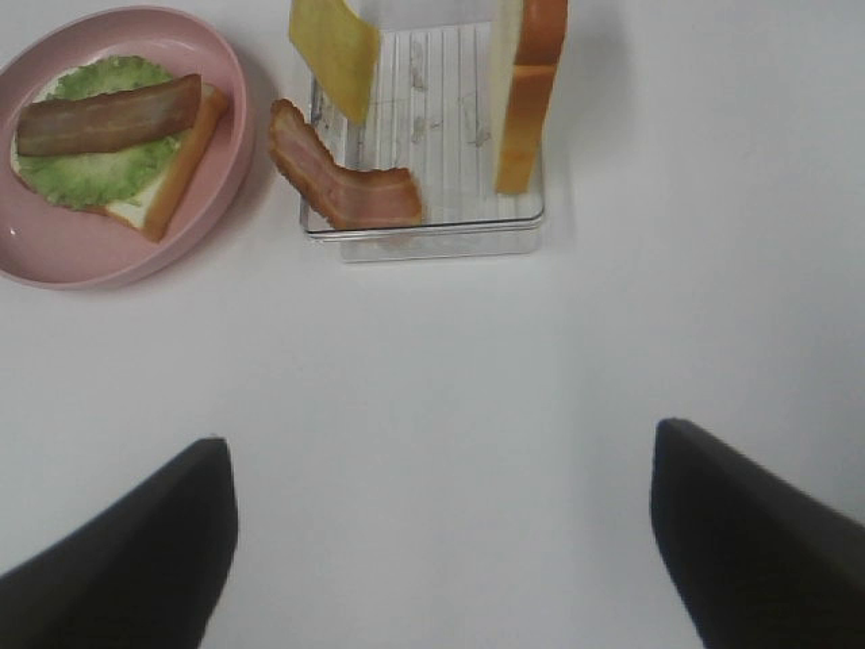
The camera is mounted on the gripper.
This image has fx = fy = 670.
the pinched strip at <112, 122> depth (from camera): 17.1 inches
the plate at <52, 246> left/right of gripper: left
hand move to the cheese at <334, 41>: 2.1 inches to the left, then 2.8 inches up, then 13.2 inches forward
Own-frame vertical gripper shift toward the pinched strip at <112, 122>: up
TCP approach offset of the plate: 12.9 inches
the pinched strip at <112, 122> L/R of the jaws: left
